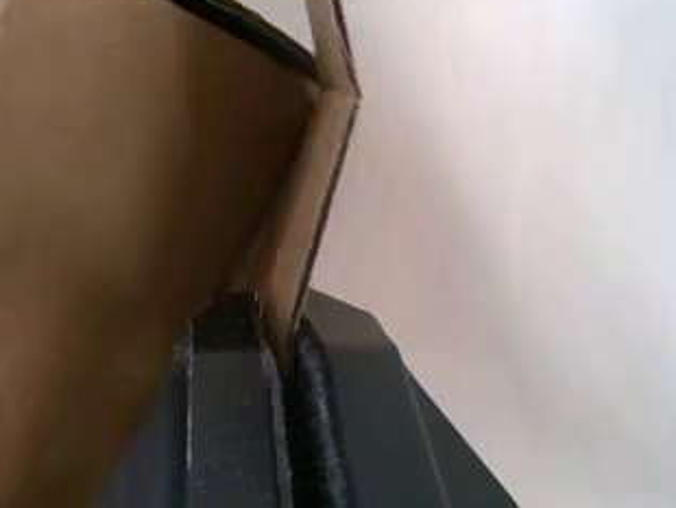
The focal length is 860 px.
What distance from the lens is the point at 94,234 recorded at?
0.10 metres

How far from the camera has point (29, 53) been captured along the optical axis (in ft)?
0.29

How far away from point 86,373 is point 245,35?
0.05 metres

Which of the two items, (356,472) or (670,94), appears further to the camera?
(670,94)

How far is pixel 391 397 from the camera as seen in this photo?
0.07m

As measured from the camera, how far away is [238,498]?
0.06 m

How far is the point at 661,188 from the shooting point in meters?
0.12

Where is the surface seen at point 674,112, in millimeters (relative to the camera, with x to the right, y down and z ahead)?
(44, -19, 119)

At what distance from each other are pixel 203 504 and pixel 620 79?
0.290 feet

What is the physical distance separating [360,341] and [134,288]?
1.53 inches

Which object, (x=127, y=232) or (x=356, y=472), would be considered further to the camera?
(x=127, y=232)

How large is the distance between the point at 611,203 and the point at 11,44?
80 mm

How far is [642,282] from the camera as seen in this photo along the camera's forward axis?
0.385 feet

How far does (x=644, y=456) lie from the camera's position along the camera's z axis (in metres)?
0.11

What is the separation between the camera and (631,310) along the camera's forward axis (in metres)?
0.12

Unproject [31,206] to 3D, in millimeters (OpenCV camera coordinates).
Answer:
(-34, -5, 93)

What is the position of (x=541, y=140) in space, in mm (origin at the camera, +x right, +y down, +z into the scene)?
(28, -16, 125)

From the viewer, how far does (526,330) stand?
0.12m

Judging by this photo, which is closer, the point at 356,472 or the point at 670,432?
the point at 356,472

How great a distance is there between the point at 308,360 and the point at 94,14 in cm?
4.5
